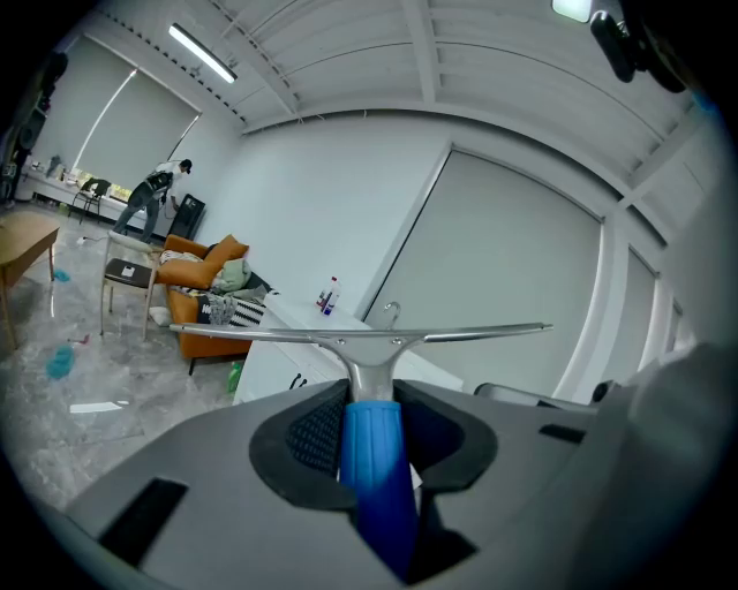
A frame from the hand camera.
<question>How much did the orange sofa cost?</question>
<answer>Can't tell from the photo.</answer>
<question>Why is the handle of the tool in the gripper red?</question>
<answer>It isn't red; it's blue.</answer>
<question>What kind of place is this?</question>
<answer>It is an indoor room with white walls and a shiny grey floor.</answer>
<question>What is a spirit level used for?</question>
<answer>It is used to check whether a surface is perfectly horizontal or vertical.</answer>
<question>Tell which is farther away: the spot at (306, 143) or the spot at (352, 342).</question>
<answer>The spot at (306, 143).</answer>
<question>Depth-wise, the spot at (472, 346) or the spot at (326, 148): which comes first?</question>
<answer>The spot at (472, 346).</answer>
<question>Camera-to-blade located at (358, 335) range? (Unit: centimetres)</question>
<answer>12.1 centimeters.</answer>
